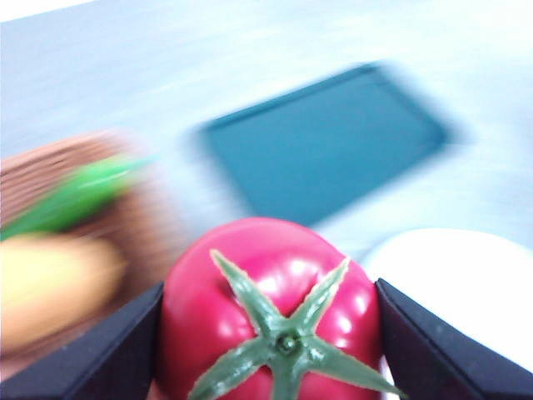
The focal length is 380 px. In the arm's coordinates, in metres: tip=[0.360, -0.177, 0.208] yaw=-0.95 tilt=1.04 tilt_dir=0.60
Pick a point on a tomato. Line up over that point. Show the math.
Tomato: at (271, 312)
Where the gripper would land: (275, 291)
Offset right in the picture ≈ -0.002 m
Offset up in the picture ≈ -0.016 m
Picture right, in the arm's axes = (cos(yaw), sin(yaw)) = (cos(-0.95), sin(-0.95)) = (0.582, -0.813)
Picture up, in the arm's axes = (-sin(yaw), cos(yaw)) = (0.813, 0.582)
Move = offset right * picture right + offset up * picture up = -0.002 * (0.582, -0.813) + (-0.016) * (0.813, 0.582) = (-0.014, -0.008) m
Target = tip + move = (0.360, -0.177) + (-0.014, -0.008) = (0.346, -0.185) m
Length of the move = sqrt((-0.014)^2 + (-0.008)^2) = 0.016 m
Already lined up (within 0.02 m)? 0.016 < 0.02, so yes
